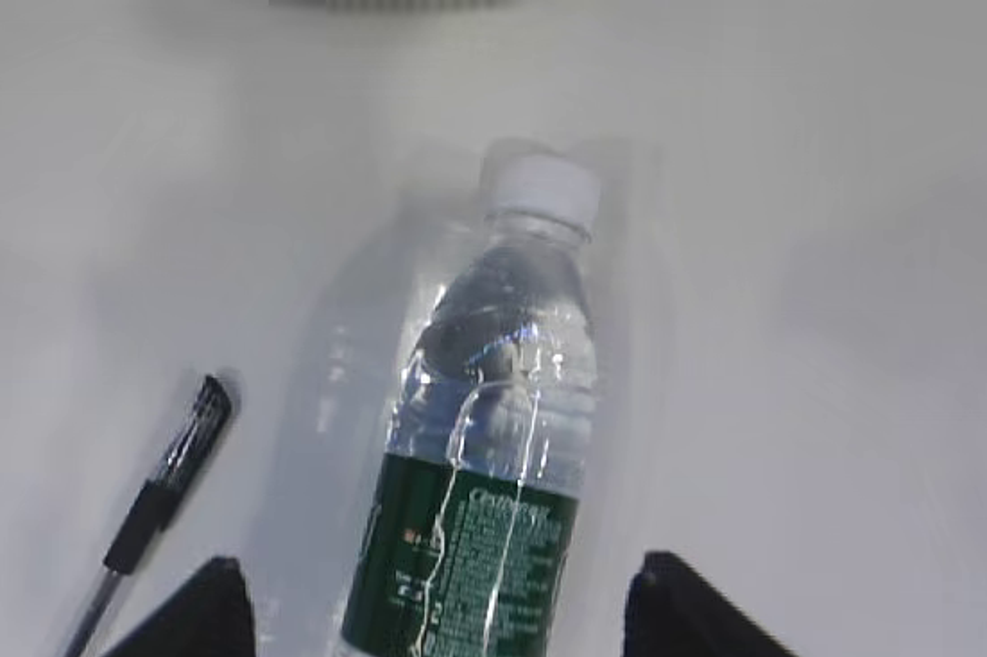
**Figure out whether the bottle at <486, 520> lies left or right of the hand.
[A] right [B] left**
[A]

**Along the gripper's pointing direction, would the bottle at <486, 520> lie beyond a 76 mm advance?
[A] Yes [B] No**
[A]

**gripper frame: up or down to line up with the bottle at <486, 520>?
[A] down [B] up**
[A]

